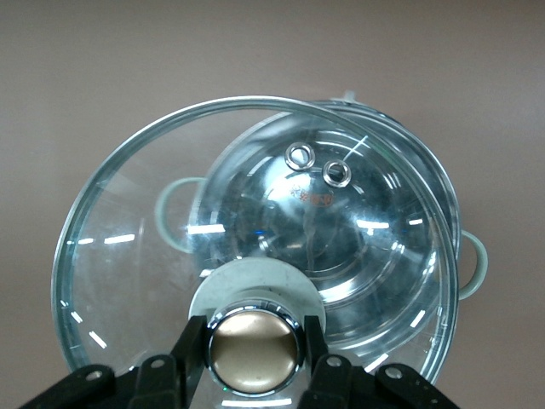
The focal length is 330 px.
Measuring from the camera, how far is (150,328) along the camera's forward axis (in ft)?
0.769

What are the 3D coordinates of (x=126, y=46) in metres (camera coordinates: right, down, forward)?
(-0.182, -0.198, 0.400)

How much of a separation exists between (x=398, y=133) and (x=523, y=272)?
35.6 centimetres

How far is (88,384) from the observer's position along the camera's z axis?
10.2 cm

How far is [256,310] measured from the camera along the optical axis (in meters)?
0.139

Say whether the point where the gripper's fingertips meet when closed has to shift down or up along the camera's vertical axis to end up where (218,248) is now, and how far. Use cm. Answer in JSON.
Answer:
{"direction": "up", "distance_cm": 3.6}

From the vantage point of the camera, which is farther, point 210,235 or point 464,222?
point 464,222

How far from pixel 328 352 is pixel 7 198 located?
477 mm

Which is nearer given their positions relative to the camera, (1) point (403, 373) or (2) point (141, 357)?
(1) point (403, 373)

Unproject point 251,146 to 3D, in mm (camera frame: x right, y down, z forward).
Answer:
(-14, -37, 199)

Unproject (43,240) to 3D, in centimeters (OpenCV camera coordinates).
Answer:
(-30.5, 4.3, 42.9)

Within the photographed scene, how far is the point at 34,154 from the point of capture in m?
0.415

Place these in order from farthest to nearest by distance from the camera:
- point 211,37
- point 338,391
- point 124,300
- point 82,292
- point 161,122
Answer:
point 211,37, point 124,300, point 82,292, point 161,122, point 338,391

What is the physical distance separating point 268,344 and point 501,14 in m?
0.477

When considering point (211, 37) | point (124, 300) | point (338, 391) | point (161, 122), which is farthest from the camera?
point (211, 37)

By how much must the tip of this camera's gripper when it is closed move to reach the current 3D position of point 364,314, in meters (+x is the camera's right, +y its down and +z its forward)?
(0.066, 0.004, 0.042)

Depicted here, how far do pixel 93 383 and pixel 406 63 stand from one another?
17.28 inches

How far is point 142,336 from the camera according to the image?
0.751 ft

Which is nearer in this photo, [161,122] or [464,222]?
[161,122]

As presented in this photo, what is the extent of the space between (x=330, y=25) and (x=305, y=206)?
0.294 meters

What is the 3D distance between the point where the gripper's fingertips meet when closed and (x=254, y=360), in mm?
27

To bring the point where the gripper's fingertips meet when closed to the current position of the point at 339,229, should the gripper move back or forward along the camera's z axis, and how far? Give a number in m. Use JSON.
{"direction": "forward", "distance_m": 0.050}

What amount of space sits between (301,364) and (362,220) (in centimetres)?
10.1

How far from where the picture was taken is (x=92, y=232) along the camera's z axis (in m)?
0.208

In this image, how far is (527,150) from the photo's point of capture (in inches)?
16.42

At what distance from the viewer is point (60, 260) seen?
0.623 ft

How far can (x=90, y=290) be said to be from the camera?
210mm
